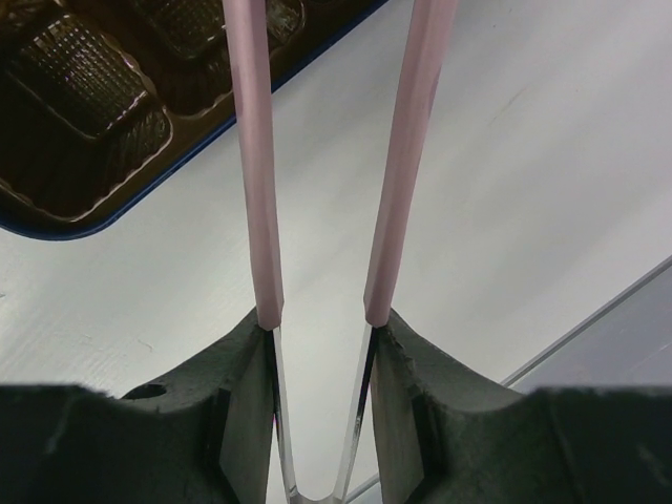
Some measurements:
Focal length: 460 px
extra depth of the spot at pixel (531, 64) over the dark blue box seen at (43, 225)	75 millimetres.
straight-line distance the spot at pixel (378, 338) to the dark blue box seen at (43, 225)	90 millimetres.
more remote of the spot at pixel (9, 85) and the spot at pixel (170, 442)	The spot at pixel (9, 85).
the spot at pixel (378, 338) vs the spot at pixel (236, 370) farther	The spot at pixel (378, 338).
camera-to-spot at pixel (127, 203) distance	117 millimetres.
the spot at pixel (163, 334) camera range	215 millimetres.
